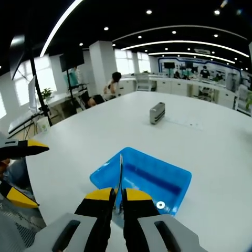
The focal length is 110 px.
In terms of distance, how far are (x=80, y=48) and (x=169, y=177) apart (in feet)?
6.342

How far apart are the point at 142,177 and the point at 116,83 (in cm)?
212.0

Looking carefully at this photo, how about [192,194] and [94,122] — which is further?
[94,122]

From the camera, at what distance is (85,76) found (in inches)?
157.86

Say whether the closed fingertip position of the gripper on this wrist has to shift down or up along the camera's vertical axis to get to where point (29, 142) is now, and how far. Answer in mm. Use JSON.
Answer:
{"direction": "up", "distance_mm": 43}

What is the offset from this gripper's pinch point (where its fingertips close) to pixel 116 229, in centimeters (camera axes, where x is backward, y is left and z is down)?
(-1.3, 0.7, 11.0)

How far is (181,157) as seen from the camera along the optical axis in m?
0.281

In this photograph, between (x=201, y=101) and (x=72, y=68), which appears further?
(x=72, y=68)

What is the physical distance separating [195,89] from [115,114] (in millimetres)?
3769

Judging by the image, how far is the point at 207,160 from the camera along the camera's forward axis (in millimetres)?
248

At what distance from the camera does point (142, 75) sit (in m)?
2.718

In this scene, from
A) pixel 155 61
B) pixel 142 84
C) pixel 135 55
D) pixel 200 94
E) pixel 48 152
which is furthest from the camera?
pixel 155 61

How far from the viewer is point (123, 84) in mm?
3269

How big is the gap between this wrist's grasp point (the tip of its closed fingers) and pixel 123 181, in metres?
0.122

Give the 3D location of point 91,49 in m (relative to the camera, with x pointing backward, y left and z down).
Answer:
(-3.312, 1.229, -2.920)

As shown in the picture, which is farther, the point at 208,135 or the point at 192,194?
the point at 208,135

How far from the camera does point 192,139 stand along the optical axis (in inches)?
13.61

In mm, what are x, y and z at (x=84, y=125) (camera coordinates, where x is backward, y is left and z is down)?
(-536, 211, -6)

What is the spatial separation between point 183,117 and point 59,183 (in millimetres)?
572

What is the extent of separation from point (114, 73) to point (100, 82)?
206.1 cm

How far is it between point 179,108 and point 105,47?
12.904 feet

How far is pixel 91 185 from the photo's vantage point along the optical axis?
226 millimetres

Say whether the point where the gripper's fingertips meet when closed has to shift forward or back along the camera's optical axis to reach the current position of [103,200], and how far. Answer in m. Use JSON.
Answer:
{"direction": "back", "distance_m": 0.052}

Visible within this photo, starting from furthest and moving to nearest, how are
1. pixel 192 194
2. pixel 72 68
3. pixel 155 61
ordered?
1. pixel 155 61
2. pixel 72 68
3. pixel 192 194

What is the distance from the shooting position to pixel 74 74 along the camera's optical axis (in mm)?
1506

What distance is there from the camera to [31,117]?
1.625 ft

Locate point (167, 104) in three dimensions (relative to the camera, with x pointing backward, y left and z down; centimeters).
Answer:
(-69.7, -27.5, -14.4)
